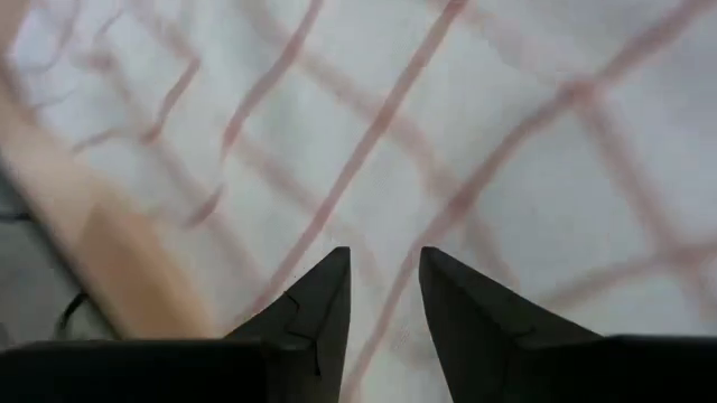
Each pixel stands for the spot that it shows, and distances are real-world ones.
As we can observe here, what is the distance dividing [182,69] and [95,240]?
0.448ft

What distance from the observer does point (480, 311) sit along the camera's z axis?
2.65 inches

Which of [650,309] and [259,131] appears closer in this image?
[650,309]

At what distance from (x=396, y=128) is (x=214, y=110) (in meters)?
0.107

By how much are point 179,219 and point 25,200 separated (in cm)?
17.0

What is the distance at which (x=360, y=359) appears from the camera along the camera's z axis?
0.568ft

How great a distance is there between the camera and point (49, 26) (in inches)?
10.51

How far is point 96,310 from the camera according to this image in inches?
9.96

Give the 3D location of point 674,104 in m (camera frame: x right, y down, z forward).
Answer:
(0.109, -0.034, 0.123)

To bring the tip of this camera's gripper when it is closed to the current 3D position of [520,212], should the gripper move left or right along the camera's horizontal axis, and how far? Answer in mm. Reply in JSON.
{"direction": "right", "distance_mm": 54}

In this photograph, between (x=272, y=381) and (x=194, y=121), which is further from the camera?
(x=194, y=121)

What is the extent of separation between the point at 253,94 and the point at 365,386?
158mm

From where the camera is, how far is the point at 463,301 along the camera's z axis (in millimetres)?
75

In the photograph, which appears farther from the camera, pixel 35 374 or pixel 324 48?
pixel 324 48

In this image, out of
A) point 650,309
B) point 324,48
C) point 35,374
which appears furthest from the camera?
point 324,48

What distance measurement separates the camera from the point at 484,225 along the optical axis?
0.489 ft

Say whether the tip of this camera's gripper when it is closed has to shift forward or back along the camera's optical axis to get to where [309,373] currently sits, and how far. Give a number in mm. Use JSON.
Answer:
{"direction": "back", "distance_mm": 59}

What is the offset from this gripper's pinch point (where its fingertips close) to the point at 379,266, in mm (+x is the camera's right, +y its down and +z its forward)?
(0, 11, 59)

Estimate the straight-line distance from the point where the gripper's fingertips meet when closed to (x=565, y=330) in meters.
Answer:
0.055

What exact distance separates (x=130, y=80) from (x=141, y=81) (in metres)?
0.011

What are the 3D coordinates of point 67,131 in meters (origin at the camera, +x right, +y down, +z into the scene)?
(-0.210, -0.052, 0.260)

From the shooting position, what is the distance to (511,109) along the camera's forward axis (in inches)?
5.64

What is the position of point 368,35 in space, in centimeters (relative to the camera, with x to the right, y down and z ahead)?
(0.5, -7.6, 16.5)

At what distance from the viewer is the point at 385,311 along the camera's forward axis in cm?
16.7

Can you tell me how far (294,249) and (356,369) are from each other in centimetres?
6.6

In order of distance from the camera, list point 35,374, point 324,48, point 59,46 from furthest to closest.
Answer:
point 59,46 > point 324,48 > point 35,374

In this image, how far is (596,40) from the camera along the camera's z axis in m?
0.131
